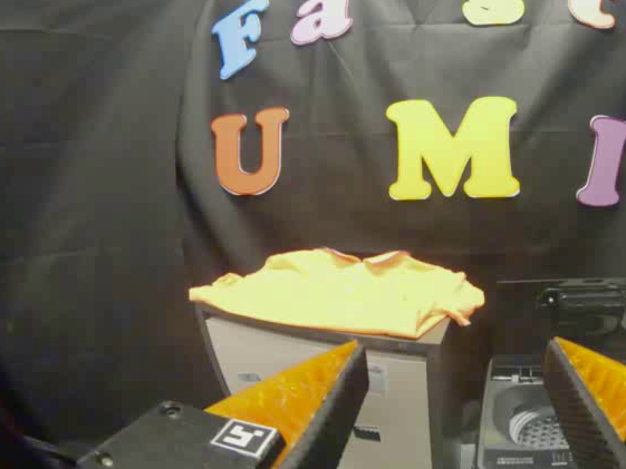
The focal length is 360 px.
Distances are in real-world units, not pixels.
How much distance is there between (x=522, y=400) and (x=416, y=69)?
37.75 inches

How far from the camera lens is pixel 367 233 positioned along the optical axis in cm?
103.8

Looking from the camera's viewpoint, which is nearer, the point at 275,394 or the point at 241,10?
the point at 275,394

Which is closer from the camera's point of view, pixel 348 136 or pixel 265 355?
pixel 265 355

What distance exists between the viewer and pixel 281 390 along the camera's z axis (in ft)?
0.379

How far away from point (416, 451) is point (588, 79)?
107.4 centimetres

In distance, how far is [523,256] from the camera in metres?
0.858

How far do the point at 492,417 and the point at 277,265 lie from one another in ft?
1.639

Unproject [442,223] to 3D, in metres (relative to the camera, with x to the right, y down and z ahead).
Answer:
(0.349, -0.034, 0.927)

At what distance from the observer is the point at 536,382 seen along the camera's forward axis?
1.716 ft

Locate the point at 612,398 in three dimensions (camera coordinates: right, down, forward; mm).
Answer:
(81, 63, 70)

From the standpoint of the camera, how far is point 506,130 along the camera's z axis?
2.601 feet

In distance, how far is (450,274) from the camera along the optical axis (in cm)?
56.9

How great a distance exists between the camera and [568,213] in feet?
2.537

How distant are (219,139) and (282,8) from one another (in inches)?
22.22

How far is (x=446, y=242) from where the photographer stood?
93.7cm

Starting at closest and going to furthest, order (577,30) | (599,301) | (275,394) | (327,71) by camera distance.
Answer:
(275,394)
(599,301)
(577,30)
(327,71)

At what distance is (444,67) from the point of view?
2.734ft

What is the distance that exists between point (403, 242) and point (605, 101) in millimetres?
738

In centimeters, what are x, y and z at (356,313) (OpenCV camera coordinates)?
(5.1, 11.7, 45.8)

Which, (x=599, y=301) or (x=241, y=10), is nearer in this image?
(x=599, y=301)

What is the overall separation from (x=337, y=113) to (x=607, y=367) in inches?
40.00

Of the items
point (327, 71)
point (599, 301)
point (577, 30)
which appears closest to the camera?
point (599, 301)
